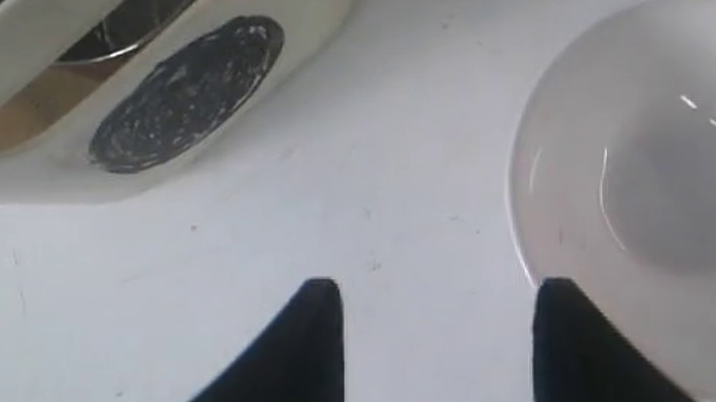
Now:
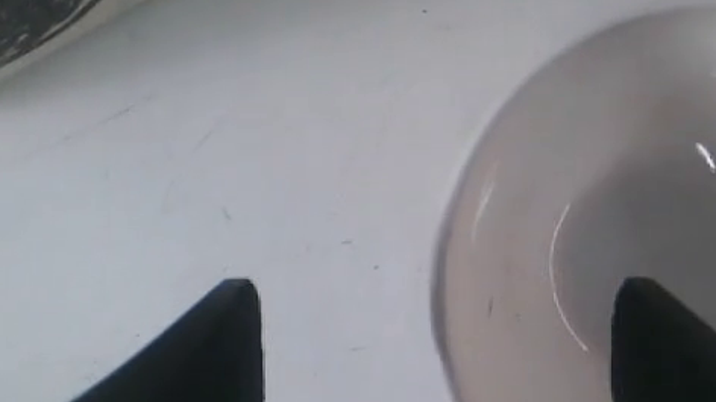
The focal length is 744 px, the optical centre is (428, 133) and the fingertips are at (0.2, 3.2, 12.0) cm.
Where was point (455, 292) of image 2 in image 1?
[531, 230]
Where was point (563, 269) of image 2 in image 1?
[610, 201]
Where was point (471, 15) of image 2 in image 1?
[509, 38]
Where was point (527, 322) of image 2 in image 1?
[589, 244]
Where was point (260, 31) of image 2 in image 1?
[367, 81]
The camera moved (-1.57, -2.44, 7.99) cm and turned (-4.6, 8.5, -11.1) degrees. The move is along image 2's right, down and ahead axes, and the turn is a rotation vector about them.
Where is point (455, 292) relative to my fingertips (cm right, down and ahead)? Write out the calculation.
Match in image 1: (531, 230)
Lens distortion: small
Without the rotation = (531, 230) rotated by (4.6, -8.5, 11.1) degrees = (406, 177)
Parallax in y = 177 − 292 = -115 px
Pixels from centre = 177 − 133 = 44 px
Depth = (focal length × move down − pixels from centre × move ahead) / parallax = (744 × (-2.44) − 44 × 7.99) / (-115) = (-1815.36 − 351.56) / (-115) = -2166.92 / (-115) = 18.8 cm
Right of the camera = (x − centre x) × depth / focal length = (455 − 428) × 18.8 / 744 = 0.7 cm
Down from the camera = (y − centre y) × depth / focal length = (292 − 133) × 18.8 / 744 = 4.0 cm
Offset = (right, down, depth) − fingertips = (0.7, 4.0, 18.8) − (0.2, 3.2, 12.0) = (0.5, 0.8, 6.8) cm
Between the fingers? no
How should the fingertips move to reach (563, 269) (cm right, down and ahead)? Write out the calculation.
Match in image 1: (610, 201)
Lens distortion: small
Without the rotation = (610, 201) rotated by (4.6, -8.5, 11.1) degrees = (486, 163)
Parallax in y = 163 − 269 = -106 px
Pixels from centre = 163 − 133 = 30 px
Depth = (focal length × move down − pixels from centre × move ahead) / parallax = (744 × (-2.44) − 30 × 7.99) / (-106) = (-1815.36 − 239.7) / (-106) = -2055.06 / (-106) = 19.4 cm
Right of the camera = (x − centre x) × depth / focal length = (563 − 428) × 19.4 / 744 = 3.5 cm
Down from the camera = (y − centre y) × depth / focal length = (269 − 133) × 19.4 / 744 = 3.5 cm
Offset = (right, down, depth) − fingertips = (3.5, 3.5, 19.4) − (0.2, 3.2, 12.0) = (3.3, 0.3, 7.4) cm
Between the fingers? no
